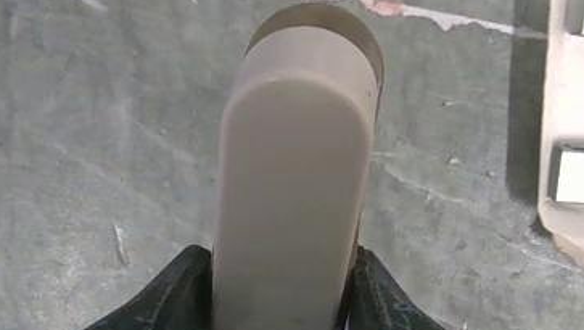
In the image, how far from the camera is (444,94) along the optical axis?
161mm

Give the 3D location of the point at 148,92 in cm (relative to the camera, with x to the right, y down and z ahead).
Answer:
(-3.4, -1.7, 16.7)

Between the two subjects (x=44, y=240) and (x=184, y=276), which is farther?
(x=44, y=240)

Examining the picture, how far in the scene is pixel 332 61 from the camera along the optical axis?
0.10 meters

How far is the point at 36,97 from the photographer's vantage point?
0.556ft

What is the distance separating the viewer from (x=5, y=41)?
168 mm

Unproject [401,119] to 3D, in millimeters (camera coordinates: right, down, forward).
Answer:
(26, -11, 163)

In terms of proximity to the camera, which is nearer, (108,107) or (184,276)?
(184,276)

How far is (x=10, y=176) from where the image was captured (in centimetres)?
17.4

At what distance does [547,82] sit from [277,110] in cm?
7.8

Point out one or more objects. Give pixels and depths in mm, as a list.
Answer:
- stapler (292, 190): 104 mm

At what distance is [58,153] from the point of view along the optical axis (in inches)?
6.75

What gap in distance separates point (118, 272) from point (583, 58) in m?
0.12

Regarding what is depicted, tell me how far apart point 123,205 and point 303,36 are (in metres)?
0.09

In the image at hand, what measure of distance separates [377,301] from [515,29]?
8.0 centimetres

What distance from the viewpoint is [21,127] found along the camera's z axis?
0.561ft

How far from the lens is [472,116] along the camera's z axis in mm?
162
